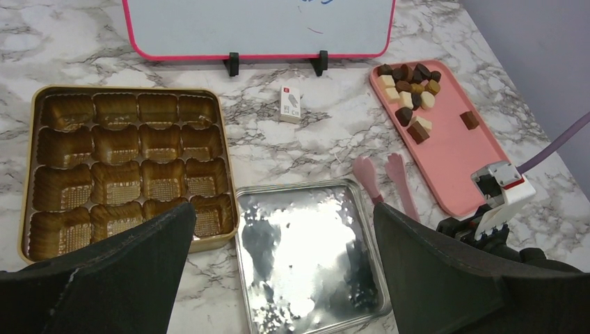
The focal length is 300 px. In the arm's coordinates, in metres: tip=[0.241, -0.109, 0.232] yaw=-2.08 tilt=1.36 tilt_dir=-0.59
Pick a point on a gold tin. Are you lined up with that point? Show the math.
Gold tin: at (129, 156)
Where the gripper would land if lowered straight down: (224, 273)
Gap right in the picture ≈ -0.120 m
Gap up in the picture ≈ 0.119 m
Picture right, in the arm's axes = (cos(yaw), sin(yaw)) = (cos(-2.08), sin(-2.08)) = (-0.487, -0.873)
Picture up, in the arm's axes = (-sin(yaw), cos(yaw)) = (0.873, -0.487)
Move = gap right × picture right + gap up × picture up = -0.120 × (-0.487, -0.873) + 0.119 × (0.873, -0.487) = (0.162, 0.047) m
Goal = tip + move = (0.241, -0.109) + (0.162, 0.047) = (0.403, -0.062) m
Distance to move = √(0.162² + 0.047²) = 0.169 m
Lined up (within 0.02 m)? 0.169 ≥ 0.02, so no
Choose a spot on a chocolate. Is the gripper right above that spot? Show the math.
Chocolate: at (404, 113)
Where the gripper would land if lowered straight down: (224, 273)
Gap right in the picture ≈ 0.281 m
Gap up in the picture ≈ 0.277 m
Picture right, in the arm's axes = (cos(yaw), sin(yaw)) = (cos(-2.08), sin(-2.08)) = (-0.487, -0.873)
Picture up, in the arm's axes = (-sin(yaw), cos(yaw)) = (0.873, -0.487)
Move = gap right × picture right + gap up × picture up = 0.281 × (-0.487, -0.873) + 0.277 × (0.873, -0.487) = (0.105, -0.380) m
Goal = tip + move = (0.241, -0.109) + (0.105, -0.380) = (0.346, -0.489) m
Distance to move = √(0.105² + (-0.380)²) = 0.394 m
Lined up (within 0.02 m)? 0.394 ≥ 0.02, so no
